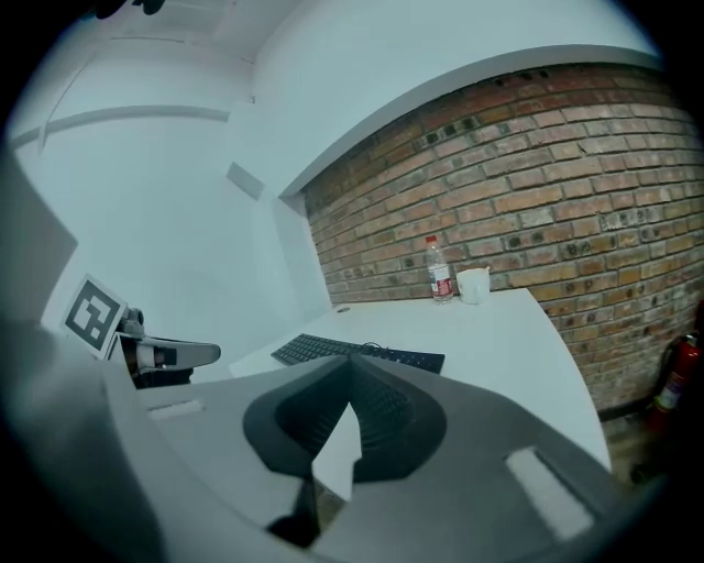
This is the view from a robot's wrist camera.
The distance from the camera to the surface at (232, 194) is 29.2 in.
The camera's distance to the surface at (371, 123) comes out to 17.9 in.
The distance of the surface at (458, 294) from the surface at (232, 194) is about 45.5 in.
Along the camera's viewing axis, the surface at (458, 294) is 20.3 in out.
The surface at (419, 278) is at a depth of 23.6 in.
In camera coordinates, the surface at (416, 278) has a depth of 23.9 in.
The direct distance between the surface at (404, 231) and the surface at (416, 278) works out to 7.2 in.
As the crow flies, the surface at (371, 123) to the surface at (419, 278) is 23.1 in.
